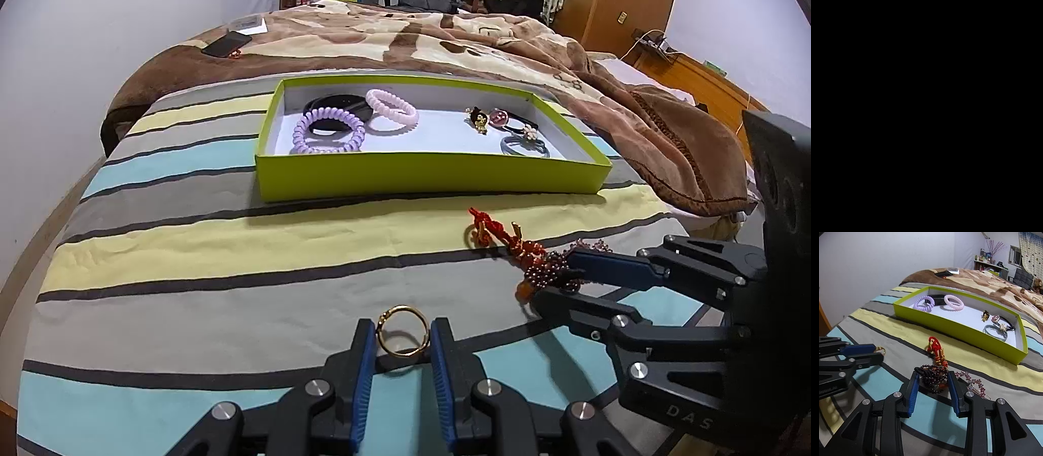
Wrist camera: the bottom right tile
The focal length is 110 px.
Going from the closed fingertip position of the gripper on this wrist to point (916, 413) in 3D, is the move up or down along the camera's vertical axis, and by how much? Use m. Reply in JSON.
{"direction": "down", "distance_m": 0.037}

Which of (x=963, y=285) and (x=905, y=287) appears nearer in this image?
(x=905, y=287)

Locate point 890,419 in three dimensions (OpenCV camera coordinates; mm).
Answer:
(-26, 47, 51)

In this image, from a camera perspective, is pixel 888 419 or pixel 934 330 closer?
pixel 888 419

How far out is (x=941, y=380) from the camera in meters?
0.12

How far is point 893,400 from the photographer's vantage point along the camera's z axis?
0.225 ft

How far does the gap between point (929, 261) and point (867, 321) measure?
168.3 centimetres

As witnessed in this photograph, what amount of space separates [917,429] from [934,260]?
1936 millimetres

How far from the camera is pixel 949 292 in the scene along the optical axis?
0.28m

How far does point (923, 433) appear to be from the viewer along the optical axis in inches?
3.29

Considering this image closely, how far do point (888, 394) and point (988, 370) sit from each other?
0.466 feet

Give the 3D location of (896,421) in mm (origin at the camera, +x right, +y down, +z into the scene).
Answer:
(-22, 48, 50)

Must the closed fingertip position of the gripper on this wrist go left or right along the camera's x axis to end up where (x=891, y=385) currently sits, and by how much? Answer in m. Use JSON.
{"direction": "left", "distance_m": 0.055}

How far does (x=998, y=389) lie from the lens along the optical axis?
0.11m

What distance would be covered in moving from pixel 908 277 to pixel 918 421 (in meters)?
0.93

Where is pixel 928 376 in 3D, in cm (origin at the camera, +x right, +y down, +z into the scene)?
(-0.3, 3.8, 11.7)

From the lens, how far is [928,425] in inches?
3.58

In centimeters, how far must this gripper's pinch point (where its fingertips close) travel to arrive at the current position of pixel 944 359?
3.1

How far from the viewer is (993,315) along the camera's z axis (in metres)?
0.23

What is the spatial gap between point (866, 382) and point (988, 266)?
278.6 cm

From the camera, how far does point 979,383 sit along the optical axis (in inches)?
4.44

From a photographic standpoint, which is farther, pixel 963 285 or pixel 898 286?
pixel 963 285

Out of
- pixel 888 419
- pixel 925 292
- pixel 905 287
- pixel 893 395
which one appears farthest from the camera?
pixel 905 287

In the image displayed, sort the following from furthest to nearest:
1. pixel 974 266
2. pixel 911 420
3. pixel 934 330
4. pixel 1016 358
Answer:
pixel 974 266
pixel 934 330
pixel 1016 358
pixel 911 420

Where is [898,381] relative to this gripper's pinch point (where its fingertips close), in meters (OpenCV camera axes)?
(-0.046, 0.008, 0.001)

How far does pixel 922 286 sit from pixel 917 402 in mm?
412

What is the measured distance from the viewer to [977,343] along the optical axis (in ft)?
0.52
